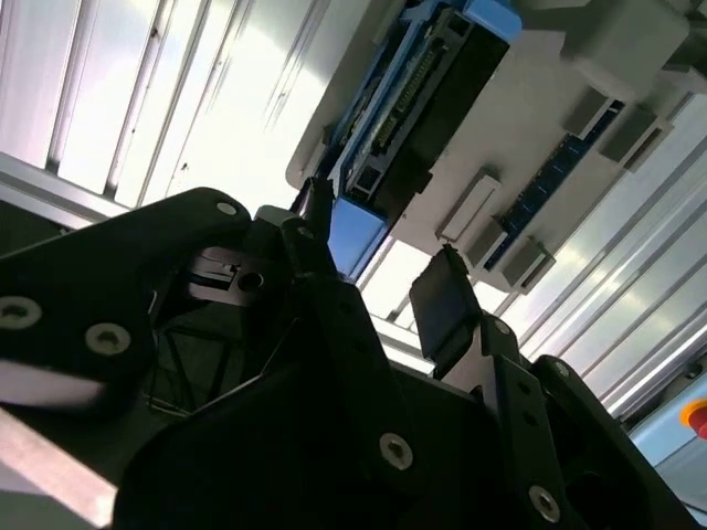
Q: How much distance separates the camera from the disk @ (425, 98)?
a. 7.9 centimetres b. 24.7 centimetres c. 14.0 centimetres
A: c.
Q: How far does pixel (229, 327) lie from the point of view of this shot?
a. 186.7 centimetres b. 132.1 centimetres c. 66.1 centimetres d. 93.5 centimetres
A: b.
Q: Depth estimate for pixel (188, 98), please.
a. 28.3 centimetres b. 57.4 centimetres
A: a.
